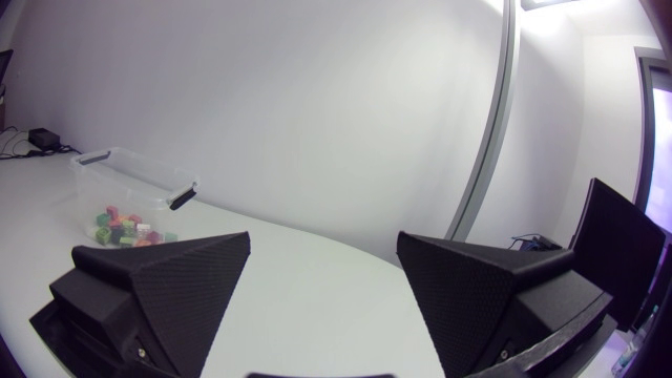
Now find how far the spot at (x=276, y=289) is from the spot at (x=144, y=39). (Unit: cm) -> About 95.4 centimeters, straight-line.
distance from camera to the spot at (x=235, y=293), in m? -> 0.415 meters from the camera.
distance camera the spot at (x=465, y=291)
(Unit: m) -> 0.053 meters or so.
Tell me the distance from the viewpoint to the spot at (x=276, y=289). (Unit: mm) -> Roughly 476 millimeters.
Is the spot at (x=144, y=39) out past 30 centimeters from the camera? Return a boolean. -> true
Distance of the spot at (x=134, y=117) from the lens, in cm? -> It's 65.2 centimeters away.
